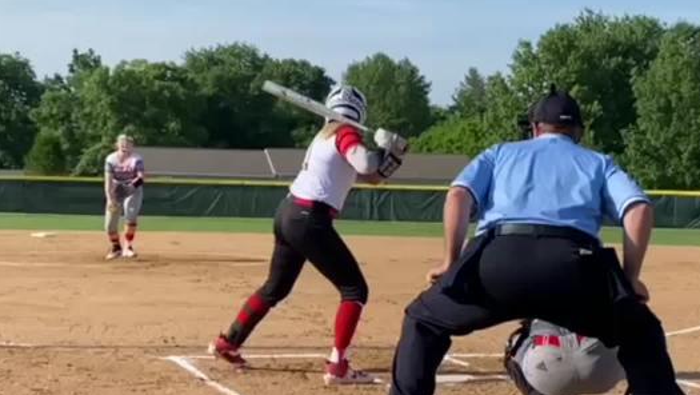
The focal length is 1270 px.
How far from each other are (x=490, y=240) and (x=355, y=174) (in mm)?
2423

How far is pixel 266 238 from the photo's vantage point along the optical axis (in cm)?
2834

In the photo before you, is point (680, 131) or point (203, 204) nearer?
point (203, 204)

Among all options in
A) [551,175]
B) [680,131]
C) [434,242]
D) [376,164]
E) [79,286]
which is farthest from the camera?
[680,131]

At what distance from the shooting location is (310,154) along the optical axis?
827cm

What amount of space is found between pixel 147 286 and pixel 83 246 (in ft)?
26.8

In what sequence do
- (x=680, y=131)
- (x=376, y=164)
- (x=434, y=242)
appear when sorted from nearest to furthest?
(x=376, y=164) → (x=434, y=242) → (x=680, y=131)

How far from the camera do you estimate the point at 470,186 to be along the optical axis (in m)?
5.97

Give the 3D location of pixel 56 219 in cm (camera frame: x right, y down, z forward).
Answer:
(-897, 67, 3911)

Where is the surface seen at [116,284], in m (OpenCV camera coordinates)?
(-2.75, 1.03, 15.05)

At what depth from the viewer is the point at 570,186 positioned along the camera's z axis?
5.84m

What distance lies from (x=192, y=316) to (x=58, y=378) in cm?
389

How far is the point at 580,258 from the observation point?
5.61m

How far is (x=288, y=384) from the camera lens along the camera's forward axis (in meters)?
8.11

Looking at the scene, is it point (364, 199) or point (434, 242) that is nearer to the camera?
point (434, 242)

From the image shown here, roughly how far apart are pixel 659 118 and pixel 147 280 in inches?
2591

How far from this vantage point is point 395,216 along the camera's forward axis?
4488 centimetres

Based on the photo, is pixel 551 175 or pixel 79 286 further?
pixel 79 286

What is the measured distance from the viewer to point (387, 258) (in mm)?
22058

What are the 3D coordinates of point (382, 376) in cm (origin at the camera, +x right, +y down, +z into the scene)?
(22, 121, 860)

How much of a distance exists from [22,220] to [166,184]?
24.8 feet

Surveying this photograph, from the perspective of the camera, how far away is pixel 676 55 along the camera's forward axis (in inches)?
3056

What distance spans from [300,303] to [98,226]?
21.3 metres
